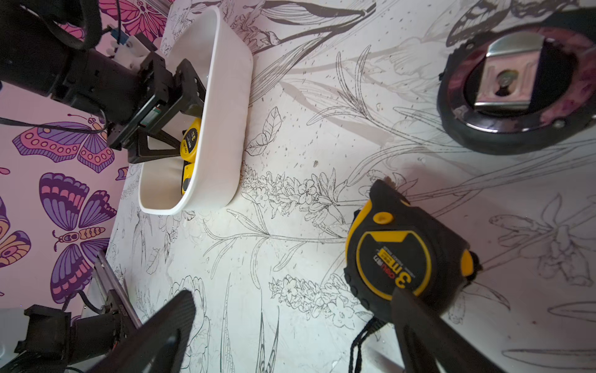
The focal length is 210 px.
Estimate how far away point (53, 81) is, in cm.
17.1
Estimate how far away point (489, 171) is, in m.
0.123
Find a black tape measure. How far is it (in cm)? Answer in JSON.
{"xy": [404, 251], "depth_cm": 11.2}
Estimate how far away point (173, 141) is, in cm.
28.2
